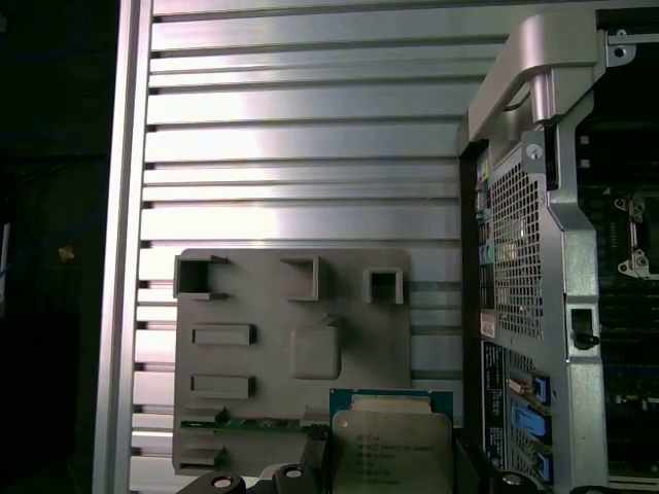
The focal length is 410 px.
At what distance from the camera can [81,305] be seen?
1287 mm

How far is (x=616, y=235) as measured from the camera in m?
0.339

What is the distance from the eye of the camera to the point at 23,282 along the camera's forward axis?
1.298 meters

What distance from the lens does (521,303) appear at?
0.845 ft

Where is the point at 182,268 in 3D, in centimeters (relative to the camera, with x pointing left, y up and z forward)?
(12.6, -1.3, 35.3)

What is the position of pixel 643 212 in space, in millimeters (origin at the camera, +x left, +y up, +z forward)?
(-264, 34, 338)

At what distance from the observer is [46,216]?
131.4 centimetres

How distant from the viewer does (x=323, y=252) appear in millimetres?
378

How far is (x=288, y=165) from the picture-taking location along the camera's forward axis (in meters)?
0.394

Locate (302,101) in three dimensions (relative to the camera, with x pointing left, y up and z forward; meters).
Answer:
(0.025, 0.148, 0.396)

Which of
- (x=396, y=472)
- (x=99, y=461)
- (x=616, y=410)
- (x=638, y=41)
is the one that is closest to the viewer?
(x=396, y=472)

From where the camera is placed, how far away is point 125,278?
15.64 inches

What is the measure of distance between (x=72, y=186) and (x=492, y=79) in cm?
141.3

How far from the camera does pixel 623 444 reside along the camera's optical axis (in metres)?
0.321

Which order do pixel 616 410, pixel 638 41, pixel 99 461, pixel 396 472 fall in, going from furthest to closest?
pixel 99 461 > pixel 616 410 > pixel 638 41 > pixel 396 472

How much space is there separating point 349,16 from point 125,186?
27.9 centimetres

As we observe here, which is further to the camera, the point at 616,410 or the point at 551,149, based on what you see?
the point at 616,410

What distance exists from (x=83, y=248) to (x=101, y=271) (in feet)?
0.313

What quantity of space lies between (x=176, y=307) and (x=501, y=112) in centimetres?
32.8

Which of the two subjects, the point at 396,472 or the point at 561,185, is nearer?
the point at 396,472

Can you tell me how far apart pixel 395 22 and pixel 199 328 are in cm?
34.6

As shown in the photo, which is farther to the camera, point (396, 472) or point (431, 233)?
point (431, 233)

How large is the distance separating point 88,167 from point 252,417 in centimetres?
126.2
